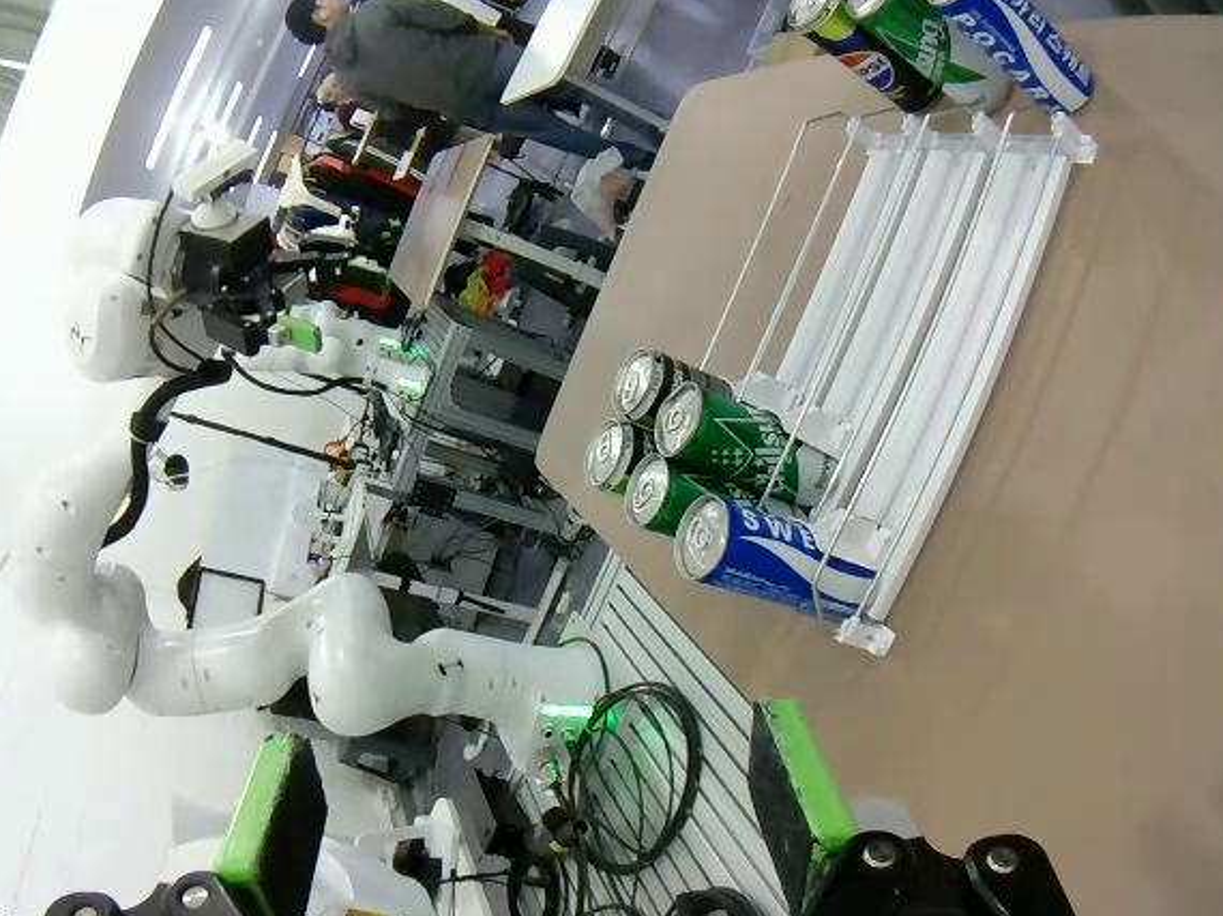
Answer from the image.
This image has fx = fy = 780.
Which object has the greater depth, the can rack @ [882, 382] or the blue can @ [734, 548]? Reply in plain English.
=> Out of the can rack @ [882, 382] and the blue can @ [734, 548], the one further from the camera is the can rack.
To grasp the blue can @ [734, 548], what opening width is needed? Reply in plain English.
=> The true width of the blue can @ [734, 548] is 4.9 cm.
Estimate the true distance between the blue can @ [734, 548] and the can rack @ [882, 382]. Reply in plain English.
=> The actual distance between the blue can @ [734, 548] and the can rack @ [882, 382] is close to 20.2 cm.
